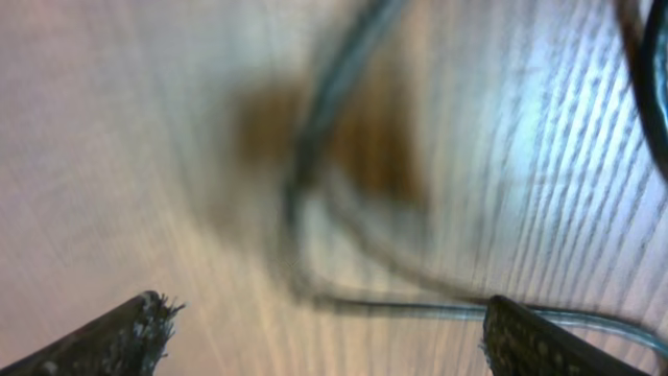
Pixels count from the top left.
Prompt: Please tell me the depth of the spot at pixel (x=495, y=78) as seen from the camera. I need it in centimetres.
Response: Its depth is about 9.0 cm.

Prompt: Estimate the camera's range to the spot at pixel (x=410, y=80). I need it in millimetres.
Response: The camera is 92 mm from the spot at pixel (x=410, y=80).

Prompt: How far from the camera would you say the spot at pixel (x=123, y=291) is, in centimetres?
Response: The depth is 14.1 cm.

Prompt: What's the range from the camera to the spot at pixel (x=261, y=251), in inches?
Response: It's roughly 4.9 in from the lens.

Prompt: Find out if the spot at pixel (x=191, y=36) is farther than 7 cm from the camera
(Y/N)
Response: Y

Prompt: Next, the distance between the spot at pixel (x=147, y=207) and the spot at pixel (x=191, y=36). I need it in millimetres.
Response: About 62 mm, straight-line.

